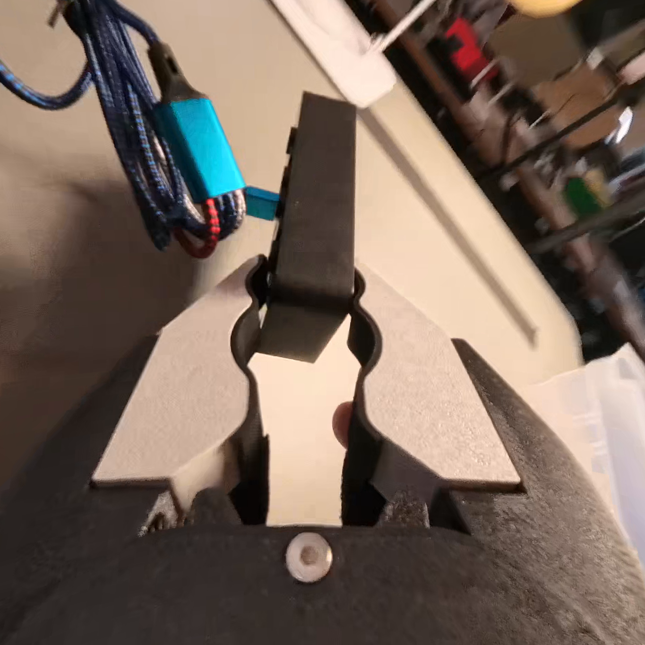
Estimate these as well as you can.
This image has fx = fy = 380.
Any idea how far pixel (253, 363) is from the black hub near (314, 215)? Roughly is fine.
Answer:
Best guess: 9 cm.
How far apart, point to point, are the teal plug near (263, 204) and pixel (426, 257)? Roughly is fine.
Answer:
Best guess: 23 cm.
Estimate how far from the lens the teal plug near (263, 204) is. Roughly is fine.
Answer:
Roughly 16 cm.
How far does the camera sit from pixel (322, 513)? Roughly is fine.
Answer:
18 cm from the camera.
Kindly provide the distance between pixel (603, 217) and pixel (436, 229). Roughly is fine.
Answer:
About 31 cm.
Between the black hub near (314, 215) and pixel (603, 217), what's closest to the camera?
Answer:
I'd say the black hub near (314, 215).
